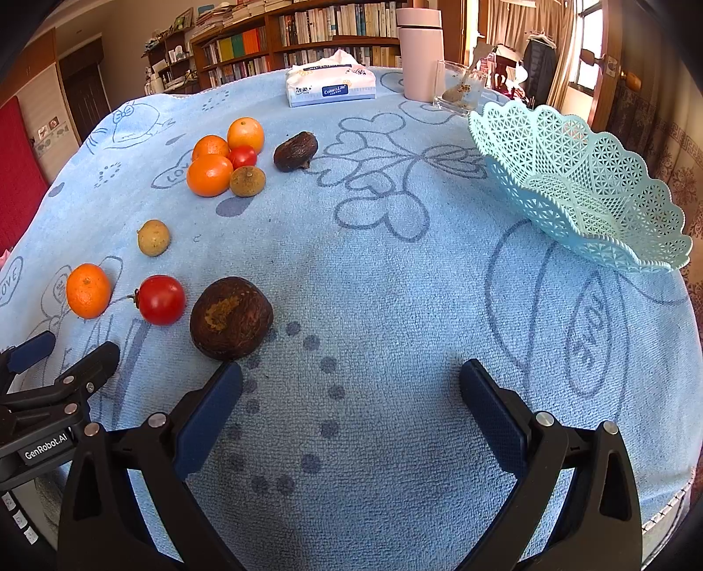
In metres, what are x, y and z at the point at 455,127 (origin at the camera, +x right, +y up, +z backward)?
(0.125, 0.188, -0.257)

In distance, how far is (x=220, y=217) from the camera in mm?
177

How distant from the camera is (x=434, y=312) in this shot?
0.413 feet

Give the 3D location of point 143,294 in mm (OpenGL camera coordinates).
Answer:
(-108, -3, -113)

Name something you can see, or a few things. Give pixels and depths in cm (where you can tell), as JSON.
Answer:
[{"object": "small tomato", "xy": [242, 156], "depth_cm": 20.1}, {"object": "light blue lattice basket", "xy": [584, 189]}, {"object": "dark brown fruit", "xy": [230, 318], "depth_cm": 10.7}, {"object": "red tomato", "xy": [161, 299], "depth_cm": 11.6}, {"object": "tissue pack", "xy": [330, 84], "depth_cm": 29.5}, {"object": "clear glass holder", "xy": [461, 88]}]

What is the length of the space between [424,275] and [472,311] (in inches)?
1.25

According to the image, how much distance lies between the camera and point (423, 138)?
0.236 m

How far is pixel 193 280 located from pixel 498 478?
18.6 centimetres

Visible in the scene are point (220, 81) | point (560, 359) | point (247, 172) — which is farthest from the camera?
point (220, 81)

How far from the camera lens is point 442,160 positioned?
0.691 ft

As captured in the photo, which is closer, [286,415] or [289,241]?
[286,415]

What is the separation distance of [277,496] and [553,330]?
0.152 m

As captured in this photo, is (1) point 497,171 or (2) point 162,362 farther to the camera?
(1) point 497,171

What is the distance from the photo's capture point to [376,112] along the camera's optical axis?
0.276m

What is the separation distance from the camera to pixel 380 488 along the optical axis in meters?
0.078

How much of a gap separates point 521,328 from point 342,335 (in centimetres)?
9.1

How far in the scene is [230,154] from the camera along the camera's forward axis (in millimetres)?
202

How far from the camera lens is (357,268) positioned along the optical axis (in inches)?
5.66
